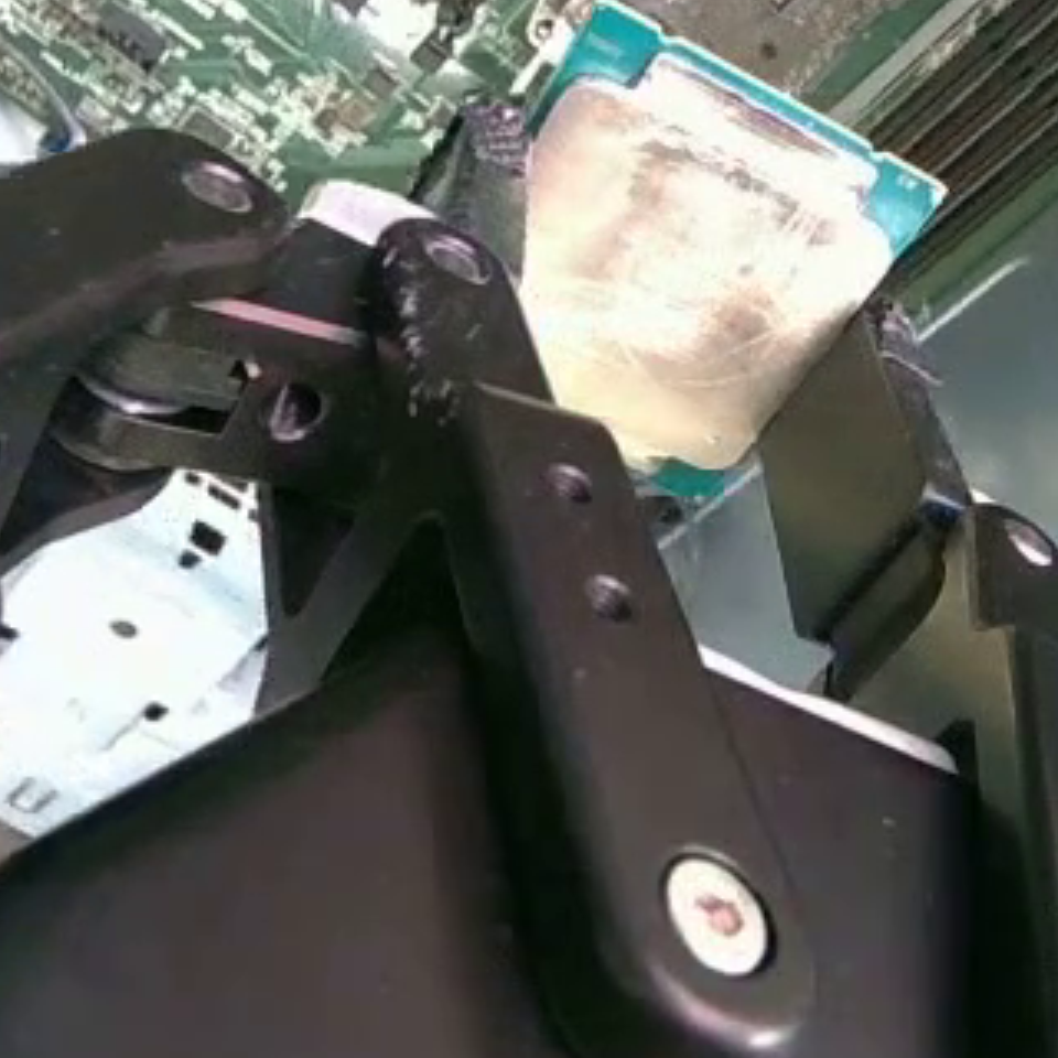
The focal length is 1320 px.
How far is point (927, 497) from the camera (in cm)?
12.4
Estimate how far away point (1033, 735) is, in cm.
8.9
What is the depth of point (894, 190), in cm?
14.4
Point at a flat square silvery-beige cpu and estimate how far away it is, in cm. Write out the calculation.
Location: (709, 216)
Opposite edges: (524, 174), (821, 347)
Span in pixels = sqrt((821 - 524)^2 + (347 - 174)^2) = 344 px
True span ≈ 4.0 cm
Depth = focal length * true span / span in pixels = 1320 * 4.0 / 344 = 15.3 cm
